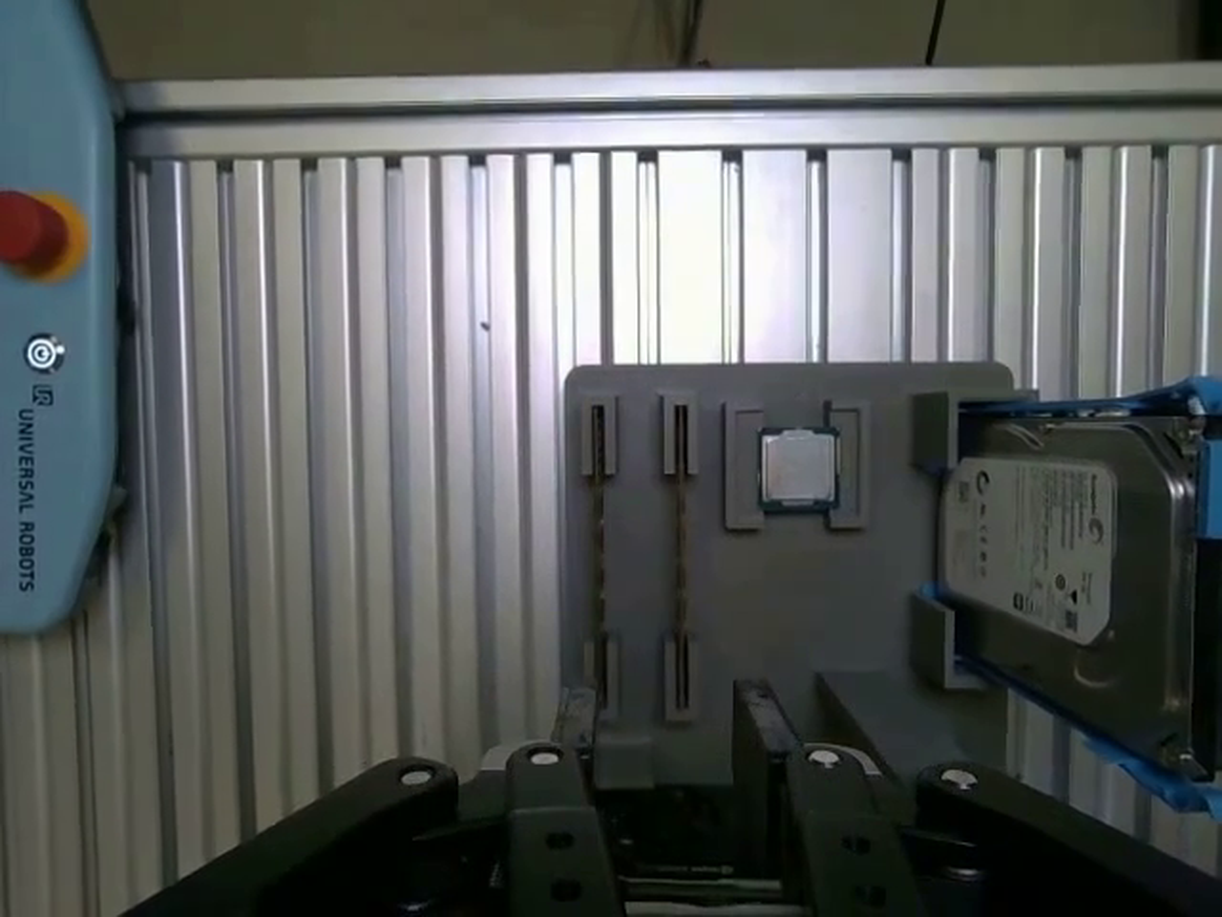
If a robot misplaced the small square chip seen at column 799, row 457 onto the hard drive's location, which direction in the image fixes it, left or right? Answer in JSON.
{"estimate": "left"}
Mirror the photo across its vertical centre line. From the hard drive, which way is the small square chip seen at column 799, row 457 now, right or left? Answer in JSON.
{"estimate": "right"}
